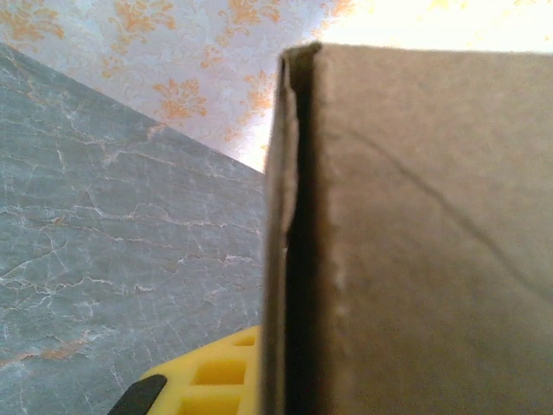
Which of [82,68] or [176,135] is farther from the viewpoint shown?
[176,135]

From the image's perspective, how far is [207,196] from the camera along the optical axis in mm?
355

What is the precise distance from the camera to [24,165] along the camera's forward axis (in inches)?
9.41

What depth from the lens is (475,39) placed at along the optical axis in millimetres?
362

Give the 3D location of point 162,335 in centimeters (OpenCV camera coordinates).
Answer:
(-7.6, 8.9, 23.6)

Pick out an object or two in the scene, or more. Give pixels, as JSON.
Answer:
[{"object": "cardboard", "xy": [415, 243]}]

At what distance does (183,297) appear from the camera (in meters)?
0.265

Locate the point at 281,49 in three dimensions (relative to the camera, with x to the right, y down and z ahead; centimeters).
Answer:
(0.9, -15.7, 33.4)

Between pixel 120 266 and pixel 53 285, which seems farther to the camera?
pixel 120 266

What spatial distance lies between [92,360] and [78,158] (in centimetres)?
15.8

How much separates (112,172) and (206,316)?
14.5 cm

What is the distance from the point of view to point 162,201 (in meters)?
0.308

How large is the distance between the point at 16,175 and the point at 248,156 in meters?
0.253

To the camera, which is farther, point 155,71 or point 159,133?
point 159,133

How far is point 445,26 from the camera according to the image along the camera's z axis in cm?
34.6

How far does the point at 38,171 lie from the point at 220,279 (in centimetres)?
16.3

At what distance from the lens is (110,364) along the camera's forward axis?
0.668 ft

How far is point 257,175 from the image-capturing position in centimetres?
44.6
